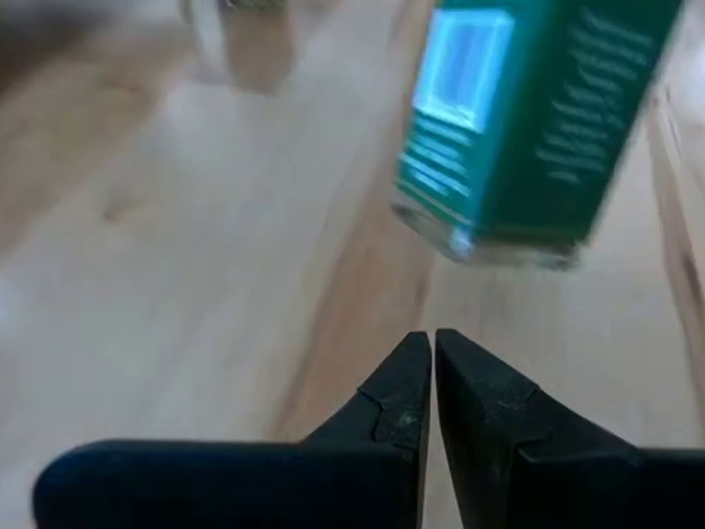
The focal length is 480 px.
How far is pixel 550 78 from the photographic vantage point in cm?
9.2

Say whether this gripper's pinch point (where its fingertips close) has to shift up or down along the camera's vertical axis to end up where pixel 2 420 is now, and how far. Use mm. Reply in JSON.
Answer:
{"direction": "down", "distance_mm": 19}

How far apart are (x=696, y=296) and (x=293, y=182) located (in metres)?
0.15

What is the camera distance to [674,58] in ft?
0.85

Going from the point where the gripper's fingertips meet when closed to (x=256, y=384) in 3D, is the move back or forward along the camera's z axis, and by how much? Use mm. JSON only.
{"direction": "forward", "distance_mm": 21}

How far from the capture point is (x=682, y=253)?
161 mm

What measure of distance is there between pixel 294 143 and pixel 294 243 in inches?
2.25

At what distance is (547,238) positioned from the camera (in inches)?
4.27

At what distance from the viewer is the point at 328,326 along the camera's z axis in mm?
141

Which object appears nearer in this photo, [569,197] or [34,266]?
[569,197]

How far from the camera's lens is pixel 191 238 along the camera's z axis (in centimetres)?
16.4

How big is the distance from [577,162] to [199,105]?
0.17 meters

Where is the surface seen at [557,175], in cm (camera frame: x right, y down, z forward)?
(4.5, -2.0, 10.2)

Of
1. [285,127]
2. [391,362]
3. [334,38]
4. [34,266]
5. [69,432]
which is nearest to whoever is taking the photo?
[391,362]

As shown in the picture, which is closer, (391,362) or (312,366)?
(391,362)

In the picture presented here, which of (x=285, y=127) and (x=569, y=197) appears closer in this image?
(x=569, y=197)

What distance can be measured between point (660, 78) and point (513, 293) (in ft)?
0.60

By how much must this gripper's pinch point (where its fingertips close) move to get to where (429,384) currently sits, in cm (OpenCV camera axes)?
(-0.4, 0.0, -3.0)

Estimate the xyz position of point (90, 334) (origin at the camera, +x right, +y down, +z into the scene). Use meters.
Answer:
(-0.075, 0.020, 0.140)

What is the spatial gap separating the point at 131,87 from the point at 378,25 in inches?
5.47

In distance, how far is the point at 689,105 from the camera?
226 millimetres

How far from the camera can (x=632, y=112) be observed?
0.10 metres

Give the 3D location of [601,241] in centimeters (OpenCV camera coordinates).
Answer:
(8.9, -0.8, 16.4)

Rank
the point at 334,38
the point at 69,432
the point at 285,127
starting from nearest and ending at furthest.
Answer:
the point at 69,432
the point at 285,127
the point at 334,38

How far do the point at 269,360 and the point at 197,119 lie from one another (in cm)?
12.6

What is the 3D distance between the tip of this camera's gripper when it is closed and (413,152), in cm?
4.9

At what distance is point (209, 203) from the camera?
176 mm
